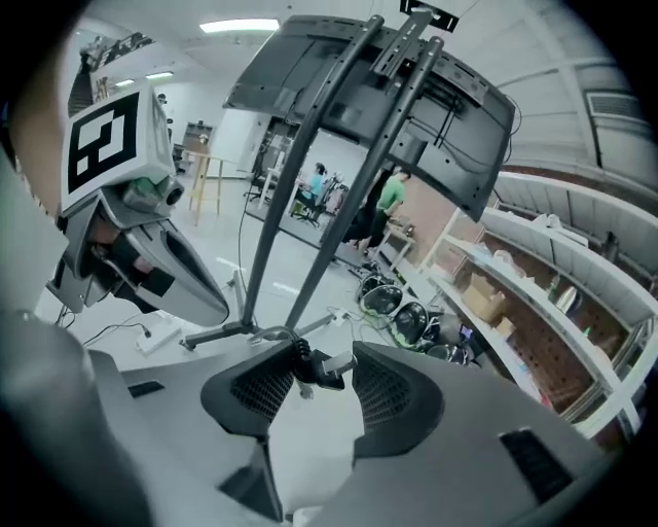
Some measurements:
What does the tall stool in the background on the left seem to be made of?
The tall stool seems to be made of light-coloured wood.
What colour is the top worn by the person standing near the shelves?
The person standing near the shelves is wearing a green top.
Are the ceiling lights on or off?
The ceiling lights that can be seen are on.
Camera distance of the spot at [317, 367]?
It's about 9.5 cm away.
